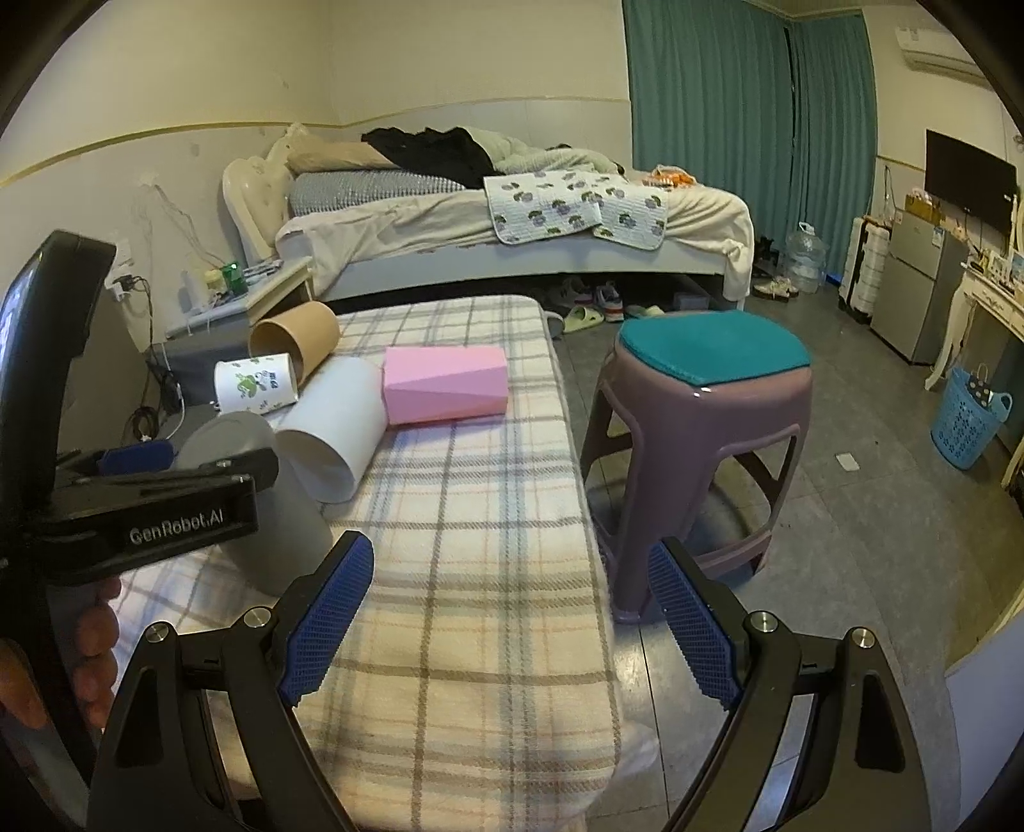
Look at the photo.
To place a cup beside the brown cup @ x=307, y=333 on the side away from the teal seat @ x=709, y=347, should it go right or left of the brown cup @ x=307, y=333 in the image?
=> left
If the teal seat @ x=709, y=347 were pushed directly away from the brown cup @ x=307, y=333, would it move to the right or left in the image?
=> right
